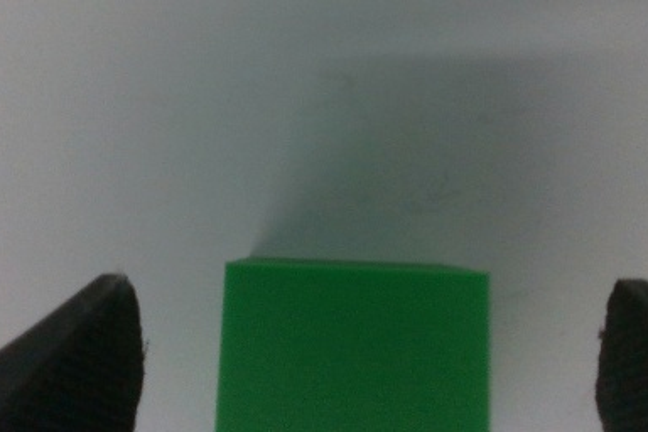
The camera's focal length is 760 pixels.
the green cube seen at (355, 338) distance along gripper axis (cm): 1.9
